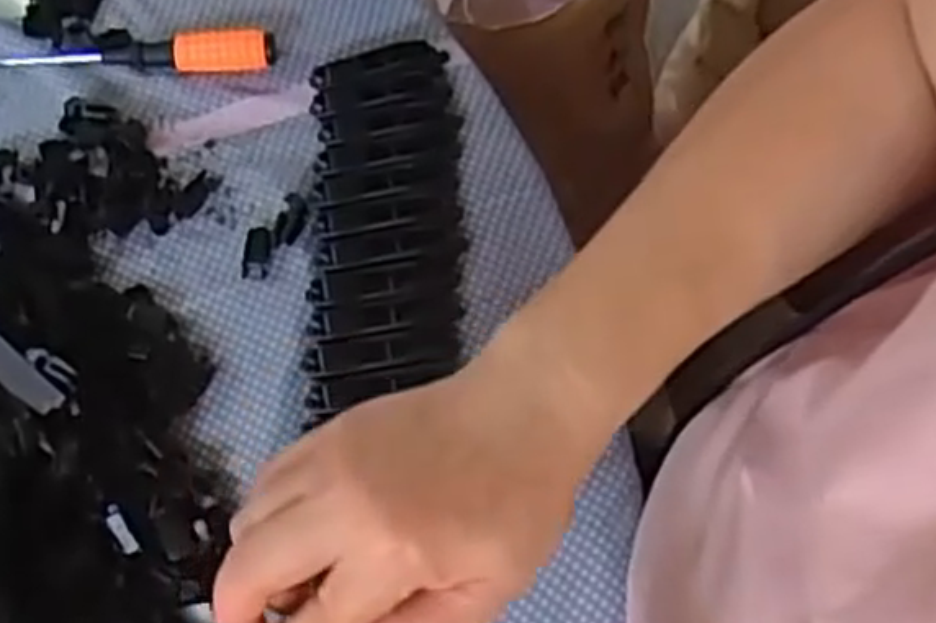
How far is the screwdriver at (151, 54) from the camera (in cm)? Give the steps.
Edges: (0, 61), (274, 49)
Physical span across the line of sight ≈ 15.2 cm
Span in pixels = √((274 − 0)² + (61 − 49)²) = 274 px
Focal length ≈ 1140 px
Depth = focal length × physical span ÷ span in pixels = 1140 × 15.2 ÷ 274 = 63.2 cm
